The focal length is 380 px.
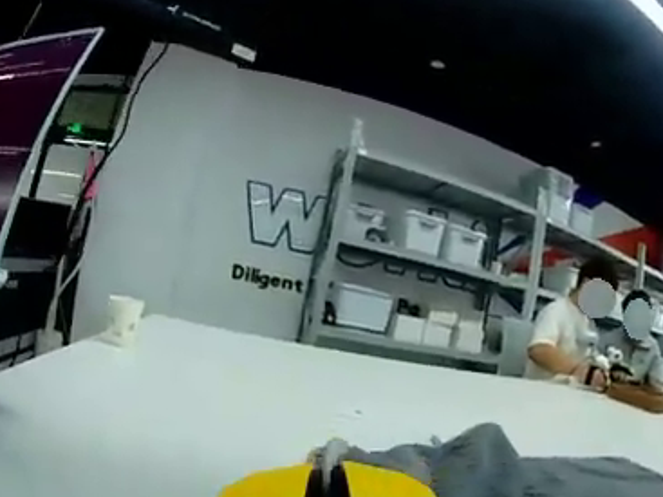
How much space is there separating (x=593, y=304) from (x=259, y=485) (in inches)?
74.18

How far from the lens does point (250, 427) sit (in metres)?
0.398

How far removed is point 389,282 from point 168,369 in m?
2.531

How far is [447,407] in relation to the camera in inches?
26.25

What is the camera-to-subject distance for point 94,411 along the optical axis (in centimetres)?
31.4

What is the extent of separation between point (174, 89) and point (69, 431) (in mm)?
2905

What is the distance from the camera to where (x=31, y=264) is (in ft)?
5.775

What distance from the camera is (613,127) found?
8.243ft

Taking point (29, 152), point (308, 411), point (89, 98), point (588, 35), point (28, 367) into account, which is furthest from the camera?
point (89, 98)

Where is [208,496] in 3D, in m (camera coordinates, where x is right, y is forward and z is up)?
(-0.093, 0.234, -0.185)

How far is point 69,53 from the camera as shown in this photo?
260 millimetres

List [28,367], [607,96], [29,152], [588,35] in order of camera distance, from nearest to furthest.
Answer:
[29,152]
[28,367]
[588,35]
[607,96]

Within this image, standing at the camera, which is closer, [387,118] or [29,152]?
[29,152]

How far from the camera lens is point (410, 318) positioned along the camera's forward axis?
2.620 metres

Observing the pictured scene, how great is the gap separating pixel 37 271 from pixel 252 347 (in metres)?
1.965

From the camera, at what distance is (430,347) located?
249.7 cm

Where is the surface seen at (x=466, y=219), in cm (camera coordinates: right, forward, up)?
(116.7, 316.1, 26.9)

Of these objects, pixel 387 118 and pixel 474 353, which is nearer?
pixel 474 353

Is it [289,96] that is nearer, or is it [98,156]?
[98,156]

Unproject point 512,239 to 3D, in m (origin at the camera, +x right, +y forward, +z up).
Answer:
(1.644, 3.217, 0.117)

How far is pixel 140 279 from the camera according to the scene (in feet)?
8.077

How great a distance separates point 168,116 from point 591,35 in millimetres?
3000

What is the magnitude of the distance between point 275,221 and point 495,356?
187.6 centimetres
